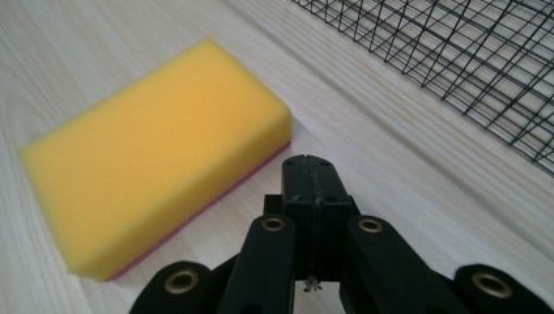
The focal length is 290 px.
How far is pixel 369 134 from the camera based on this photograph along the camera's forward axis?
0.154 metres

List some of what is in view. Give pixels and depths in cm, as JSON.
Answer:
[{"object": "yellow sponge", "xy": [157, 151], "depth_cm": 12.5}]

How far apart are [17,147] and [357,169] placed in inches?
7.75

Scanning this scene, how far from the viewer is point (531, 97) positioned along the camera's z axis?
15.6 cm

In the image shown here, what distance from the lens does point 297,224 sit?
0.077 meters

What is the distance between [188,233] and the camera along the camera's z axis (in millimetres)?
136

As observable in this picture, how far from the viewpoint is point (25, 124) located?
175 millimetres

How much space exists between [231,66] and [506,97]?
0.152 metres

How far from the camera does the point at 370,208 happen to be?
136mm

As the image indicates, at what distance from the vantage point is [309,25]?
0.645ft

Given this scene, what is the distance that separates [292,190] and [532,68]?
0.178 meters

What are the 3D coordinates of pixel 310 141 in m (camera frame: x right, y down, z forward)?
(0.018, -0.008, 0.155)

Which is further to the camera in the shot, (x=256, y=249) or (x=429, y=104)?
(x=429, y=104)

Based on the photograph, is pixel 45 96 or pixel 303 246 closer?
pixel 303 246

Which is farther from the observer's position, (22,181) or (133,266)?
(22,181)

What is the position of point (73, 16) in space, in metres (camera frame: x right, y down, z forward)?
(-0.160, -0.110, 0.222)

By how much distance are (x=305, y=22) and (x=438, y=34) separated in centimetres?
8.5

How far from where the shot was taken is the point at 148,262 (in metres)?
0.132
